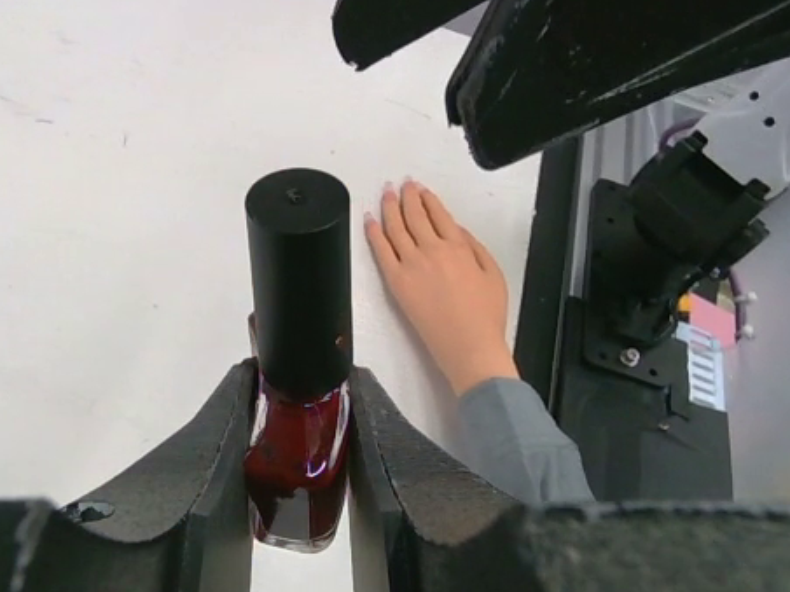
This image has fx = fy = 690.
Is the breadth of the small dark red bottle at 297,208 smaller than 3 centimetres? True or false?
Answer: true
